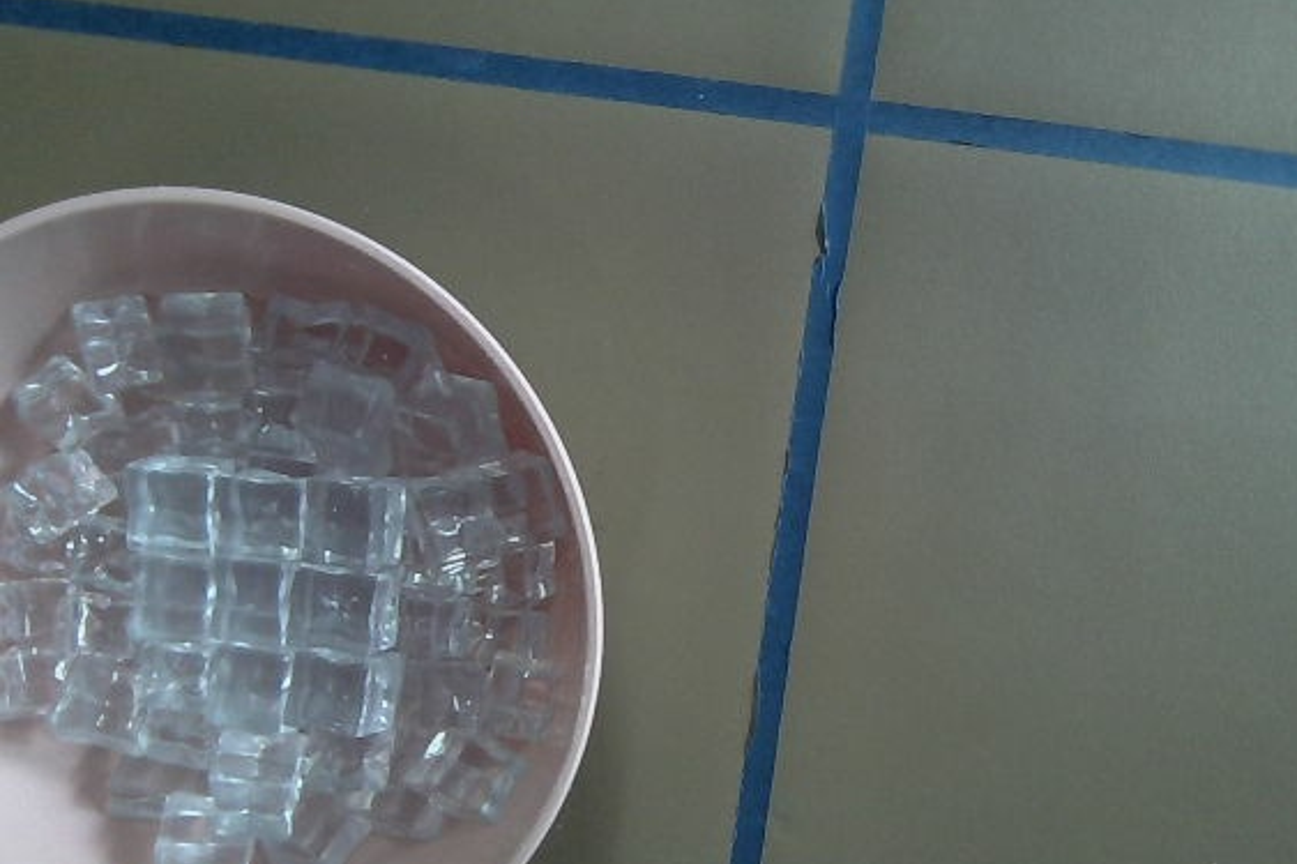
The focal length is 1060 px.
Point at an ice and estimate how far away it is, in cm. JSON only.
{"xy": [201, 851], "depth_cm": 30.3}
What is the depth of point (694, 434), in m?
0.342
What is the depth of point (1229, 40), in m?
0.328
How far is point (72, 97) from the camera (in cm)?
33.9
